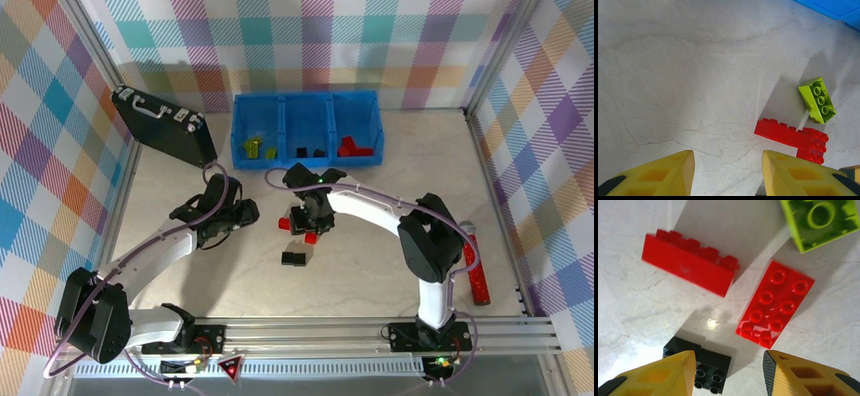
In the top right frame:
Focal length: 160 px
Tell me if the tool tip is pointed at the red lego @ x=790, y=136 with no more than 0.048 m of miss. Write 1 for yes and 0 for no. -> 0
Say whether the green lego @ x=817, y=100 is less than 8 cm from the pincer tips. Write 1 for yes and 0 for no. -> 0
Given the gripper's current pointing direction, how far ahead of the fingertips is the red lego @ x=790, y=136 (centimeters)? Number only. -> 8.9
